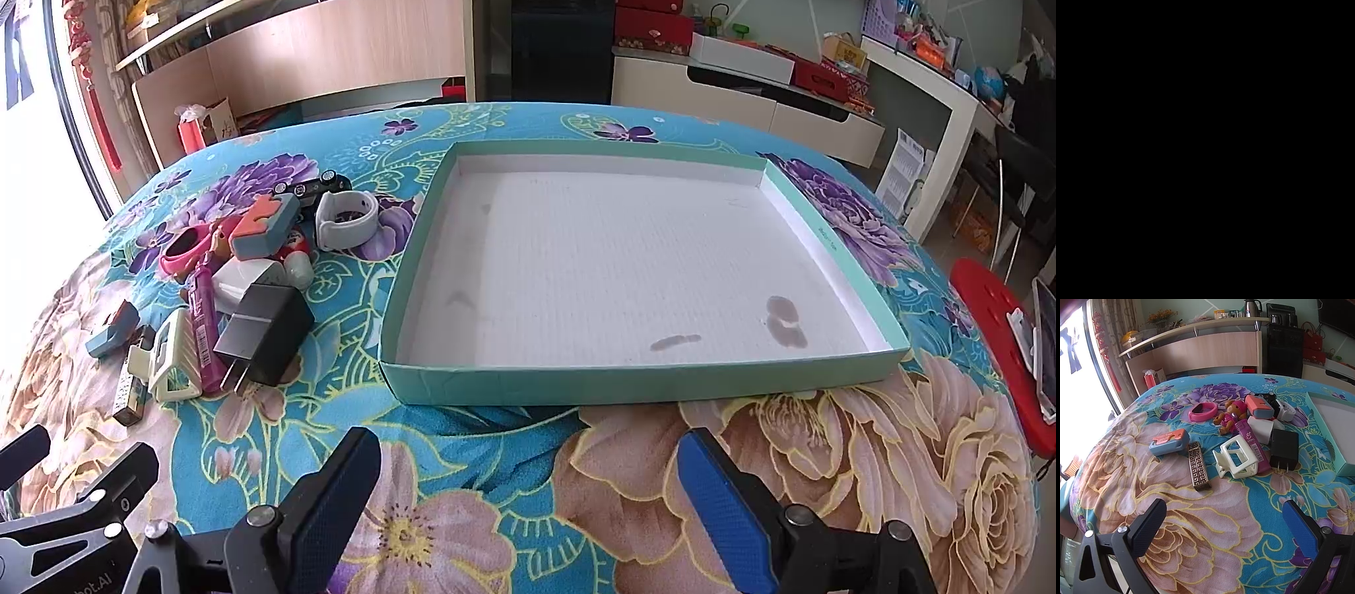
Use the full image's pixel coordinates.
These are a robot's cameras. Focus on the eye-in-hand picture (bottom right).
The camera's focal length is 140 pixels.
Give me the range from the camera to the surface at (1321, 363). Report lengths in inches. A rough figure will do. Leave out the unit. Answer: 36
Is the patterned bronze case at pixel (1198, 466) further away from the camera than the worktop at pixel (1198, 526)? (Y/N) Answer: Y.
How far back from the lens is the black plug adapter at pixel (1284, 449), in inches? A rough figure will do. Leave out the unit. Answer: 6
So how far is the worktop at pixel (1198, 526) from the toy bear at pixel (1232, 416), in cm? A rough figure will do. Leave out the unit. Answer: 17
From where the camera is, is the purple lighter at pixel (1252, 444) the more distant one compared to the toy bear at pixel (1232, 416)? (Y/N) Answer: N.
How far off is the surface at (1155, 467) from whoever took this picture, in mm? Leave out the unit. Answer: 212
